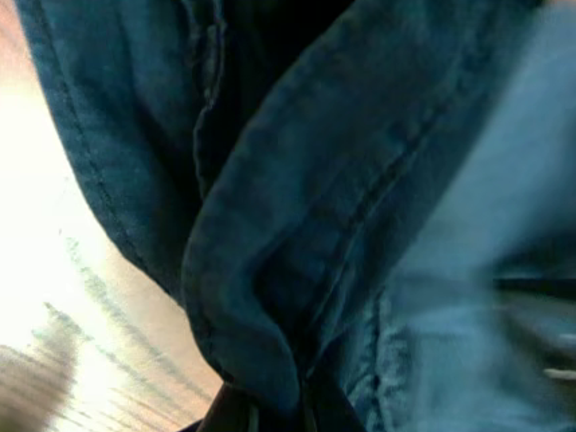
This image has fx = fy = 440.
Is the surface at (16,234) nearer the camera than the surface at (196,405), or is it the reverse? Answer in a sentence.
I'd say the surface at (16,234).

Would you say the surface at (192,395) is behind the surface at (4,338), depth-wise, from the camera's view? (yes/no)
Yes.

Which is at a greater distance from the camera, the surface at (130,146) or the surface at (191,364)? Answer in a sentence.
The surface at (191,364) sits farther back.

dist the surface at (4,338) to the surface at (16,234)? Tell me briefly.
0.050 meters

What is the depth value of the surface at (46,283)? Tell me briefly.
Roughly 0.194 meters from the viewpoint.

